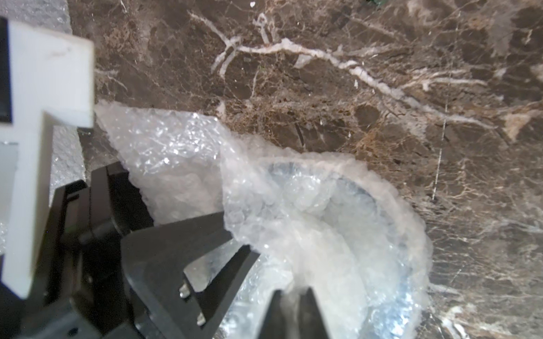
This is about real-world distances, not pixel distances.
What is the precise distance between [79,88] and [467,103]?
19.5 cm

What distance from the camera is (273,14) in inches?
6.72

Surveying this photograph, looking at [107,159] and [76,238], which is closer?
[76,238]

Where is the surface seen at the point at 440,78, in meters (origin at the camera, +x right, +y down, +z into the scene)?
(0.107, -0.053, 0.138)

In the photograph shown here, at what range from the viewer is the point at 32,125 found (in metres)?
0.086

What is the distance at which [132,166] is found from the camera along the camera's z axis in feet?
0.425

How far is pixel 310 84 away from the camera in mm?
168

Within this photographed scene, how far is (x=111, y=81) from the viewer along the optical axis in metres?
0.235

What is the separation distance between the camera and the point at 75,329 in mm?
86

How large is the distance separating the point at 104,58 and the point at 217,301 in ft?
0.763

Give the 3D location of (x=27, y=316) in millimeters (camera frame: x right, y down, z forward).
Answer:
(-77, 44, 82)

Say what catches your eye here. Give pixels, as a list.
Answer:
- blue-patterned bowl [390, 308]

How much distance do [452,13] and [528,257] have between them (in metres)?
0.149

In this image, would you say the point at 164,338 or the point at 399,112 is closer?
the point at 164,338

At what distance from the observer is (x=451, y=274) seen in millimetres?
149

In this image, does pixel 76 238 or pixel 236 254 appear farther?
pixel 236 254

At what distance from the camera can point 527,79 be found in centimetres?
12.2

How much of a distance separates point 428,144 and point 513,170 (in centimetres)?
5.0
